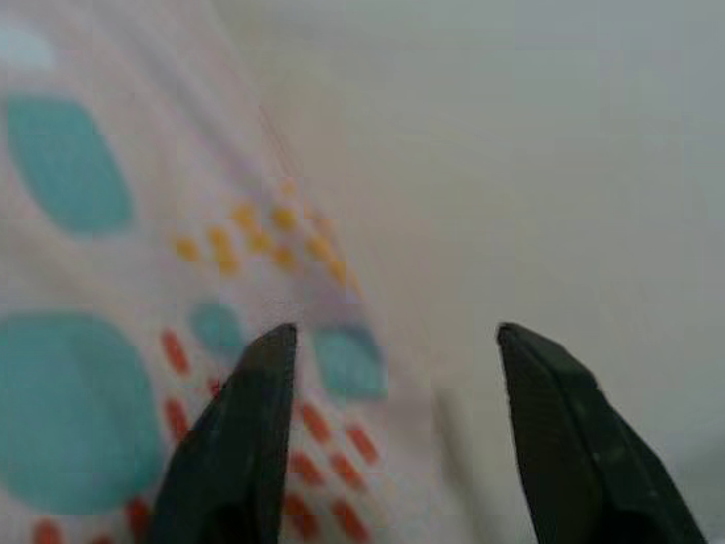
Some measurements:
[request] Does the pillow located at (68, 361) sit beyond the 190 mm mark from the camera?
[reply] No.
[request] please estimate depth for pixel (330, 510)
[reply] 102 mm.
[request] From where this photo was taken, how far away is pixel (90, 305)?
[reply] 86 mm.
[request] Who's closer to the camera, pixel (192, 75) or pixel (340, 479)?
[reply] Pixel (340, 479).
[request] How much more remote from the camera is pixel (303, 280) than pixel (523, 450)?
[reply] 25 mm.
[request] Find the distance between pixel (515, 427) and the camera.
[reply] 100 mm.
